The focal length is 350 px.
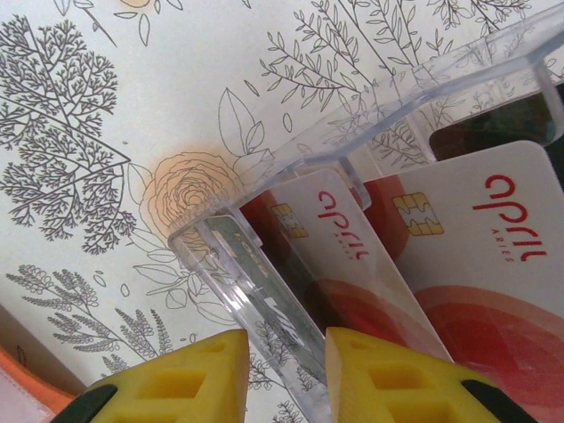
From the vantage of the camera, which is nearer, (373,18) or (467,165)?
(467,165)

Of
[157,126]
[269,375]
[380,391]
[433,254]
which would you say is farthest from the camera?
[269,375]

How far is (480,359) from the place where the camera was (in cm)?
9.1

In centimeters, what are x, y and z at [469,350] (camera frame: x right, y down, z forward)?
(5.0, 3.7, 9.2)

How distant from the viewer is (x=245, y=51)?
0.429 ft

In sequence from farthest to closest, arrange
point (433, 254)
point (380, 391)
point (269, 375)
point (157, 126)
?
1. point (269, 375)
2. point (157, 126)
3. point (433, 254)
4. point (380, 391)

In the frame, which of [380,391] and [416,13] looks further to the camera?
[416,13]

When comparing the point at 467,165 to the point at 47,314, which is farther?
the point at 47,314

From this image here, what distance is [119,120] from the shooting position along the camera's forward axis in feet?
0.42

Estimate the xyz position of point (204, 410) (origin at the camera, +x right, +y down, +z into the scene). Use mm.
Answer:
(-13, 32, 56)

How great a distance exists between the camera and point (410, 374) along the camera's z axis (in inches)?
2.79

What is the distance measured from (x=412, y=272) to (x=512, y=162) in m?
0.04

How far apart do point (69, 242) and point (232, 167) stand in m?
0.07

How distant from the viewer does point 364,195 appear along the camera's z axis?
0.243 ft

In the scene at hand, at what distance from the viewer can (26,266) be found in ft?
0.43

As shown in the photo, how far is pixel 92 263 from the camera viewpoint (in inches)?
5.36

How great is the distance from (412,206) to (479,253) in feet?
0.06

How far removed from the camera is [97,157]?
13.0 centimetres

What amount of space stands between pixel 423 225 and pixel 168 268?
102 millimetres

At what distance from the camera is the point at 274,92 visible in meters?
0.14

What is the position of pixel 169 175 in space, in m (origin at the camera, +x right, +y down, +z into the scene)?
(-0.044, -0.014, 0.135)

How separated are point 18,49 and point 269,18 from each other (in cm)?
8.9
